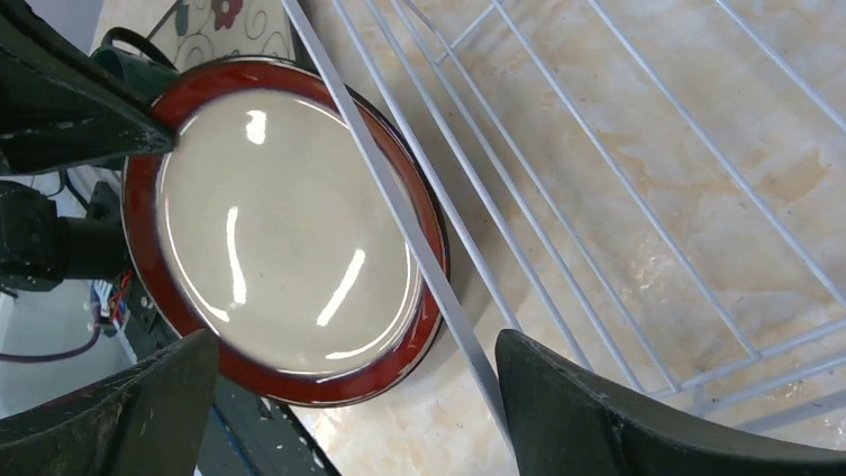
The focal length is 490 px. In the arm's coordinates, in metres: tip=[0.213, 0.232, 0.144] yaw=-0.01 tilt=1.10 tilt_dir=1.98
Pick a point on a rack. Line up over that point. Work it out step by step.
Rack: pixel (757, 371)
Going straight down, the gripper lands at: (517, 329)
Offset right in the image ≈ 0.099 m
Offset up in the image ≈ -0.014 m
Image right, in the arm's axes = (cos(yaw), sin(yaw)) = (cos(-0.01), sin(-0.01)) = (1.000, -0.010)
Image up, in the arm's axes = (-sin(yaw), cos(yaw)) = (0.010, 1.000)
Move = offset right × image right + offset up × image up = 0.099 × (1.000, -0.010) + (-0.014) × (0.010, 1.000) = (0.099, -0.015) m
Goal = tip + move = (0.213, 0.232) + (0.099, -0.015) = (0.312, 0.217) m
Distance to move = √(0.099² + (-0.015)²) = 0.100 m
Already lined up (within 0.02 m)? 0.100 ≥ 0.02, so no
